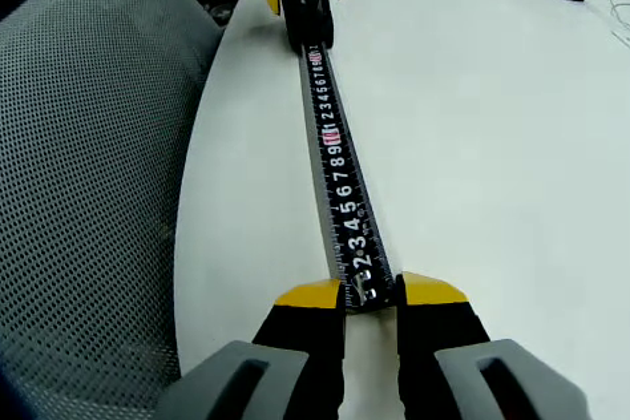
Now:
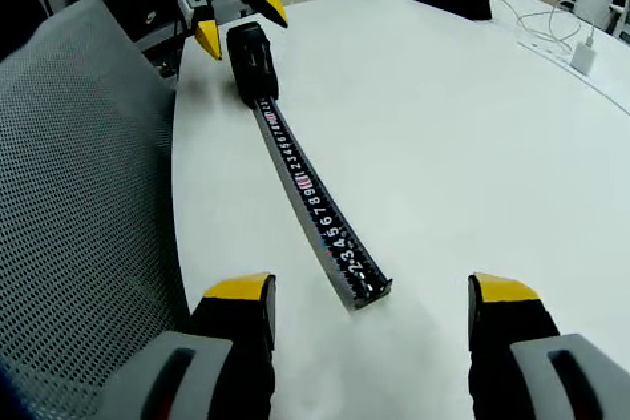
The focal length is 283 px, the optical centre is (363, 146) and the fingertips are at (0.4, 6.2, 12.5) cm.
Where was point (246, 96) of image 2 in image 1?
[294, 40]
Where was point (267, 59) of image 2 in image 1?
out of view
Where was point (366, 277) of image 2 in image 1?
[372, 278]
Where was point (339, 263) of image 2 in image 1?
[343, 252]
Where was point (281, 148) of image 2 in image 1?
[316, 93]
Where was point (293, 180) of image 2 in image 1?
[318, 132]
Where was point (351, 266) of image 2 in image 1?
[358, 259]
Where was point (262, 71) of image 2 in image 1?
[315, 11]
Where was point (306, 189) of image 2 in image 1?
[331, 146]
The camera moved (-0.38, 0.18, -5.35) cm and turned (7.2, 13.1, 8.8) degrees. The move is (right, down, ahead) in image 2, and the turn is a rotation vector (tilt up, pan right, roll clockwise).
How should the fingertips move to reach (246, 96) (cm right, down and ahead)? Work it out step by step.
Match in image 1: (294, 40)
Lens distortion: too large to triangulate
Depth by eye ≈ 29.9 cm
Right of the camera ≈ -13.3 cm
Down from the camera ≈ -5.7 cm
From the fingertips = (right, down, depth) - fingertips = (-13.3, -5.7, 29.9) - (0.4, 6.2, 12.5) = (-13.7, -11.9, 17.4) cm
Would the fingertips close on that exact spot? no
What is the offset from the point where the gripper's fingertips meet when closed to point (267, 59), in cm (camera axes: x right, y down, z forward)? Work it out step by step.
Match in image 1: out of view, so can't triangulate
Depth by eye ≈ 28.5 cm
Right of the camera ≈ -10.4 cm
Down from the camera ≈ -9.5 cm
From the fingertips = (right, down, depth) - fingertips = (-10.4, -9.5, 28.5) - (0.4, 6.2, 12.5) = (-10.8, -15.7, 16.0) cm
Would the fingertips close on that exact spot? no
